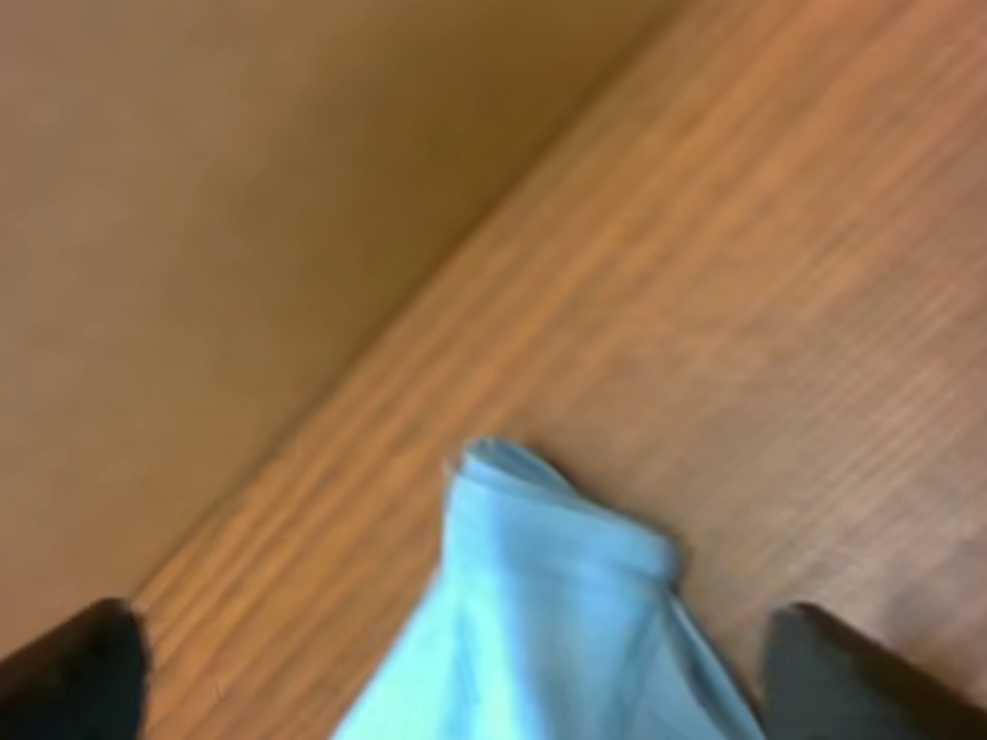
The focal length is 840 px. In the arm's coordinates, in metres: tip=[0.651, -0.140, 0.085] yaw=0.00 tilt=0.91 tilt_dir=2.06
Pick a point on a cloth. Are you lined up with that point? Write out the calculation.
Cloth: at (553, 695)
Going straight down, the gripper lands at: (676, 645)
Offset right in the image ≈ -0.024 m
Offset up in the image ≈ -0.009 m
Image right, in the arm's axes = (cos(yaw), sin(yaw)) = (cos(0.00), sin(0.00)) = (1.000, 0.000)
Image up, in the arm's axes = (-sin(yaw), cos(yaw)) = (0.000, 1.000)
Move = offset right × image right + offset up × image up = -0.024 × (1.000, 0.000) + (-0.009) × (0.000, 1.000) = (-0.024, -0.009) m
Goal = tip + move = (0.651, -0.140) + (-0.024, -0.009) = (0.627, -0.149) m
Length of the move = √((-0.024)² + (-0.009)²) = 0.026 m
Lined up (within 0.02 m)? 0.026 ≥ 0.02, so no
